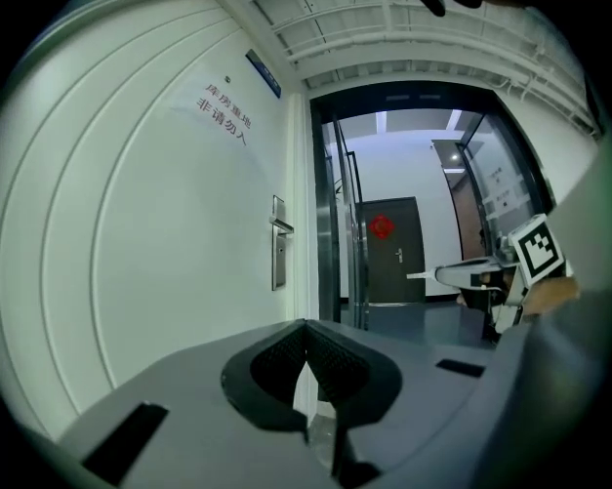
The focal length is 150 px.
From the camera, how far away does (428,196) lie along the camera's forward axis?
2.777 m

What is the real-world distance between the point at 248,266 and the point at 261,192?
24.2 centimetres

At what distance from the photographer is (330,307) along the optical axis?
0.779 metres

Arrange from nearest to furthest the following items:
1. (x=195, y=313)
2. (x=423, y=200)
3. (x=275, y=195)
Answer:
(x=195, y=313) → (x=275, y=195) → (x=423, y=200)

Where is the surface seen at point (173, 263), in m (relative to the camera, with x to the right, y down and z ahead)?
(-0.231, 0.033, 0.203)

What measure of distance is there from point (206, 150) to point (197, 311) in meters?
0.350

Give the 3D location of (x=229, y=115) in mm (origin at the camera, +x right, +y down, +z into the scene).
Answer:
(-219, -375, 315)

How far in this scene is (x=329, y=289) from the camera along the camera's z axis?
2.593 feet

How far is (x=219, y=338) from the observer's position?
0.263 meters

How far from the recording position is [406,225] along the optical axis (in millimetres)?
2923

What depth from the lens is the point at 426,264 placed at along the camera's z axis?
8.837 ft

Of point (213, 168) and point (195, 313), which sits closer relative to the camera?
point (195, 313)

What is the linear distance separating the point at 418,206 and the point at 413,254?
1.111 meters

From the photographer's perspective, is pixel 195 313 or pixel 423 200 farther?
pixel 423 200

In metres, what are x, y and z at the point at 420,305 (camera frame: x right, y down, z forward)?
(2.461, 1.325, 2.581)

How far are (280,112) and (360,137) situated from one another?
160.67 inches

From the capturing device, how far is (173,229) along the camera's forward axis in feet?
0.679

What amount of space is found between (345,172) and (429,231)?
3.116 meters

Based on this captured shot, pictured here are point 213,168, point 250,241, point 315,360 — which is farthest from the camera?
point 250,241

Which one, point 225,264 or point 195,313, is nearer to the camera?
point 195,313

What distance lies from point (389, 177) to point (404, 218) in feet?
3.539

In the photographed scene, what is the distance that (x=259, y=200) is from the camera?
44.3 centimetres

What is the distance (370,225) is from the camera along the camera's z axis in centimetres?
322.2
